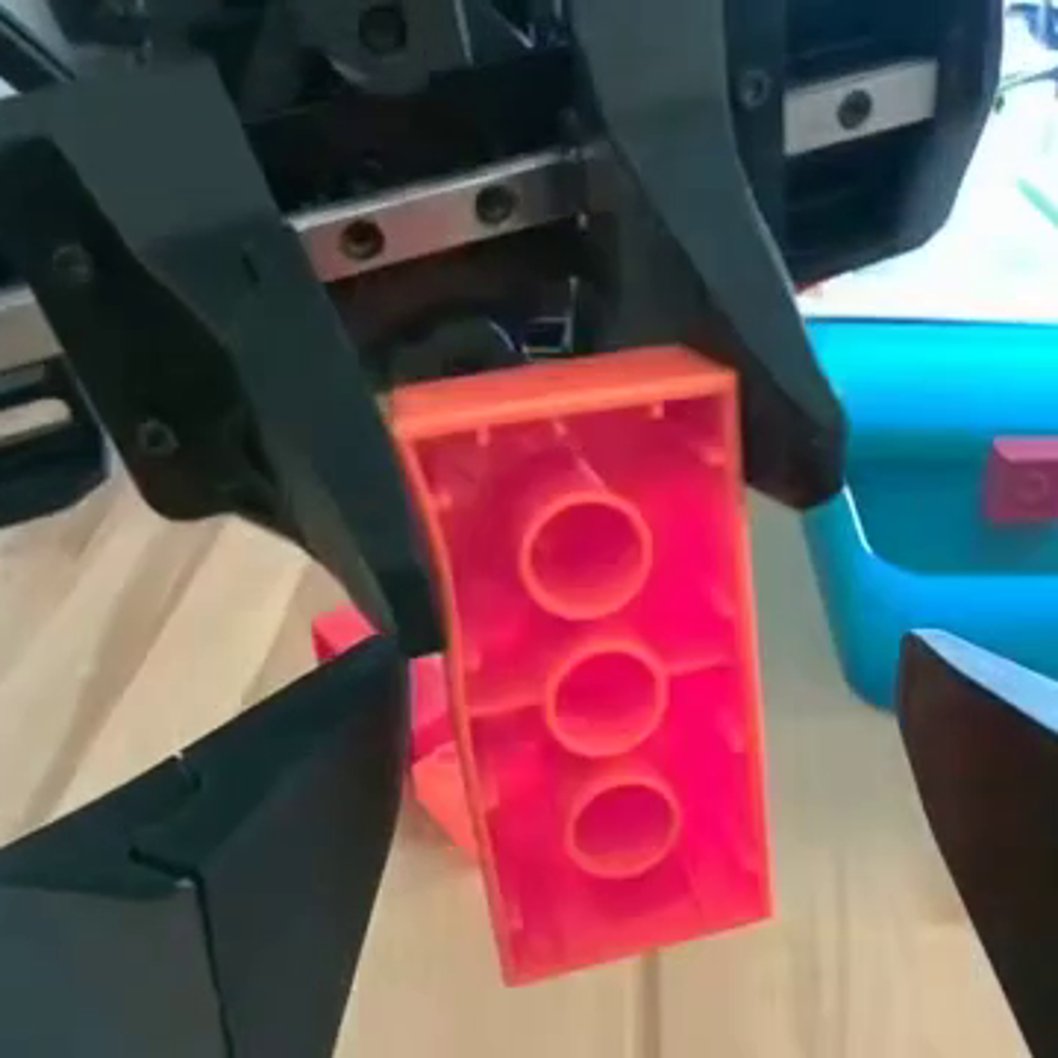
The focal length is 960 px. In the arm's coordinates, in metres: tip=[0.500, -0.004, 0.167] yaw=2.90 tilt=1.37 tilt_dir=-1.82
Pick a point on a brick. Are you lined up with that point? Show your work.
Brick: pixel (592, 692)
Spot straight below the gripper: (680, 686)
Offset right in the picture: about -0.009 m
Offset up in the picture: about -0.007 m
Picture right, in the arm's axes = (cos(yaw), sin(yaw)) = (cos(2.90), sin(2.90)) = (-0.971, 0.239)
Picture up, in the arm's axes = (-sin(yaw), cos(yaw)) = (-0.239, -0.971)
Move = offset right * picture right + offset up * picture up = -0.009 * (-0.971, 0.239) + (-0.007) * (-0.239, -0.971) = (0.010, 0.005) m
Goal = tip + move = (0.500, -0.004) + (0.010, 0.005) = (0.510, 0.001) m
Distance to move = sqrt(0.010^2 + 0.005^2) = 0.011 m
Lined up (within 0.02 m)? 0.011 < 0.02, so yes
